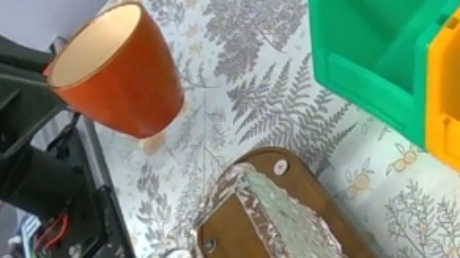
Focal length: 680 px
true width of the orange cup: 73 millimeters.
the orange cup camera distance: 335 millimeters.
